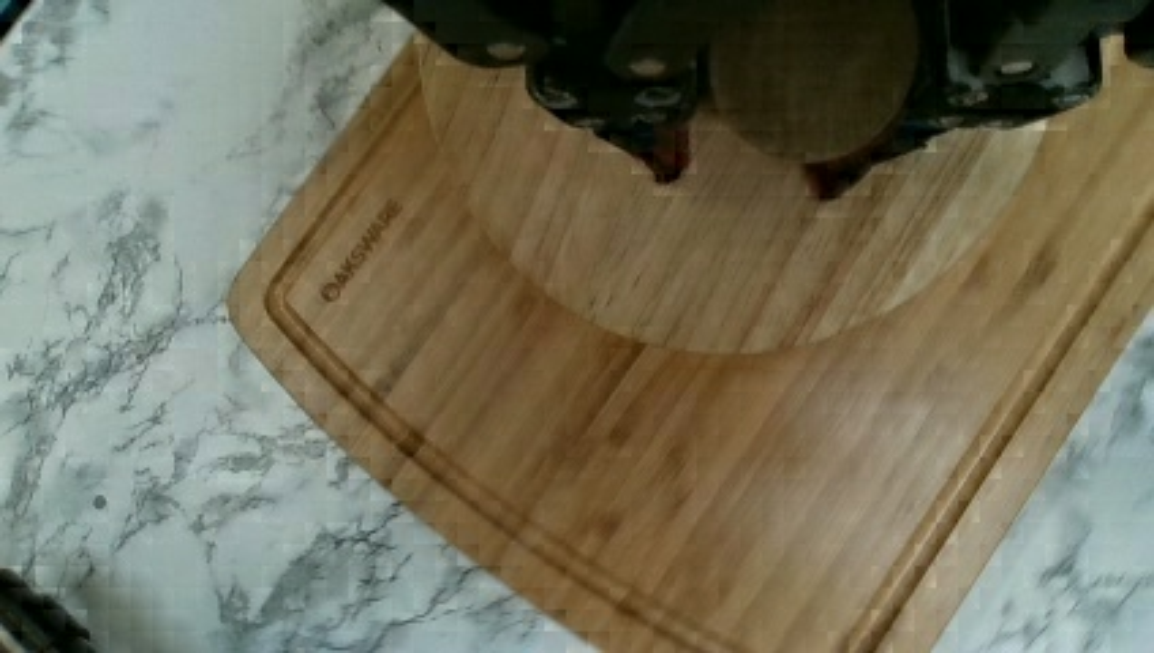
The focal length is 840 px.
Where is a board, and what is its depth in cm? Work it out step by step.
Position in the image: (738, 499)
Endpoints: (247, 345), (1107, 364)
Apparent span = sqrt((1107 - 247)^2 + (364 - 345)^2) = 860 px
Physical span: about 32.2 cm
Depth = focal length * physical span / apparent span = 840 * 32.2 / 860 = 31.5 cm
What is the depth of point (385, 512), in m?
0.337
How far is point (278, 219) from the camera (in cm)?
35.6
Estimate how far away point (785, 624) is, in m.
0.286
